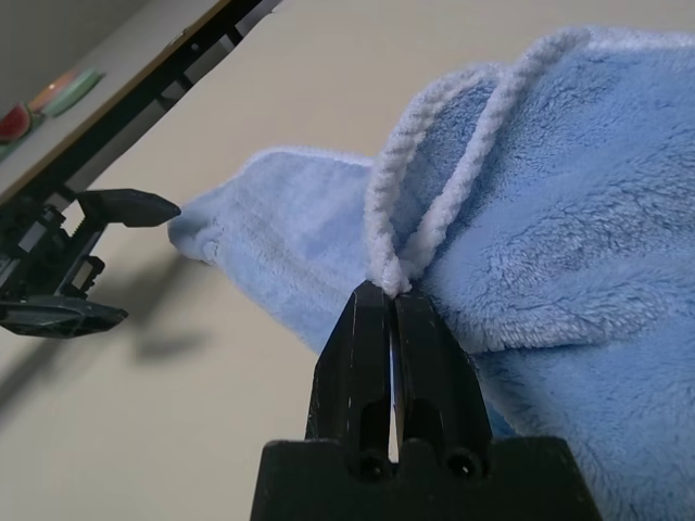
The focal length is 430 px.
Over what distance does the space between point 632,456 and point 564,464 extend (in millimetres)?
57

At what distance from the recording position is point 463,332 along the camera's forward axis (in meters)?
0.13

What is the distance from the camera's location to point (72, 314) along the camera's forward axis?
9.04 inches

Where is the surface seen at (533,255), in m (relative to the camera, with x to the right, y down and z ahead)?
(0.055, -0.002, 0.122)

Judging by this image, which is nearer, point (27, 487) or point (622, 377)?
point (622, 377)

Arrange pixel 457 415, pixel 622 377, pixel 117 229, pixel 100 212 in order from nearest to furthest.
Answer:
pixel 457 415 → pixel 622 377 → pixel 100 212 → pixel 117 229

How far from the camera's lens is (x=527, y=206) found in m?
0.13

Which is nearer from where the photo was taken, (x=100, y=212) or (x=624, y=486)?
(x=624, y=486)

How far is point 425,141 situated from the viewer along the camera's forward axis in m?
0.14

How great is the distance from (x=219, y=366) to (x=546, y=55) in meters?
0.20

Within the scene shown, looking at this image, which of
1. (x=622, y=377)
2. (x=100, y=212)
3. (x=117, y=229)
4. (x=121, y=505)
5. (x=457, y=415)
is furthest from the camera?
(x=117, y=229)

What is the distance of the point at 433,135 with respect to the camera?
140 millimetres

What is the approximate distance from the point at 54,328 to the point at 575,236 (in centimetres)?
26.4

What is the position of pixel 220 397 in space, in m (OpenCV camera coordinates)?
(-0.062, 0.070, 0.220)

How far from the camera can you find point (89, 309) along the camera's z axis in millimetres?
233

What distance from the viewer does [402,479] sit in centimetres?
6.0

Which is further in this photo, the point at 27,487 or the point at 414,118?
the point at 27,487

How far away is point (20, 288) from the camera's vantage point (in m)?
0.25

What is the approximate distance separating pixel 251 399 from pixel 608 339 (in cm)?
15.7

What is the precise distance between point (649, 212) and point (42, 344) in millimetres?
411

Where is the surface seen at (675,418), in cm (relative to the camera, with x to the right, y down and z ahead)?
(7.9, 3.7, 10.1)

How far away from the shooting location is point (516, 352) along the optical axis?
124 millimetres

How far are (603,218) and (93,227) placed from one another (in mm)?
304
